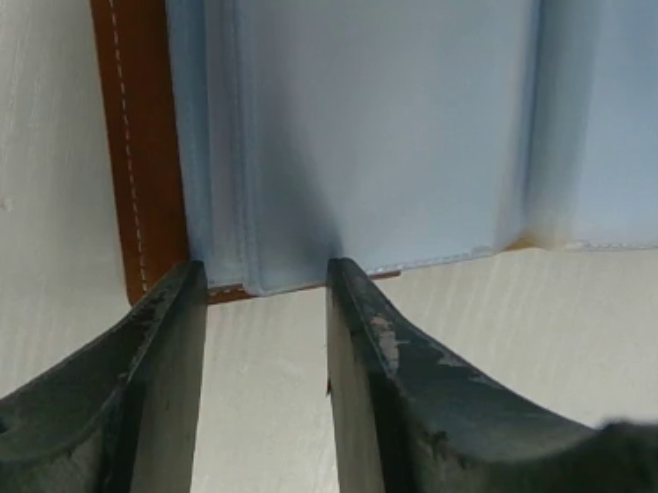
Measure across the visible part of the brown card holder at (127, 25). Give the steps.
True size: about 1.2 cm
Edge pixels: (94, 29), (164, 22)
Size in pixels = sqrt((164 - 94)^2 + (29 - 22)^2) = 70 px
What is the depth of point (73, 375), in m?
0.089
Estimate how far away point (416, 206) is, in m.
0.150
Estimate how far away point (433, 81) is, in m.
0.141
